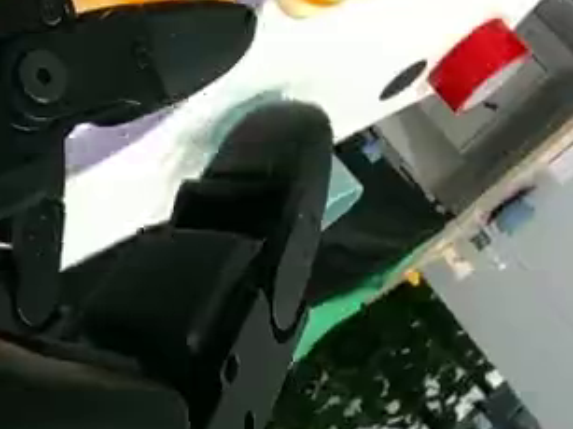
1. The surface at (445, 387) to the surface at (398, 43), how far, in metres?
About 3.67 m apart.
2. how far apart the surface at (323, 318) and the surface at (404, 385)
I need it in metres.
Estimated: 3.06 m.
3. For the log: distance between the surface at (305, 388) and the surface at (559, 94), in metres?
Approximately 2.52 m.
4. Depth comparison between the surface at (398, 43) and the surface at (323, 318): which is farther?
The surface at (323, 318).
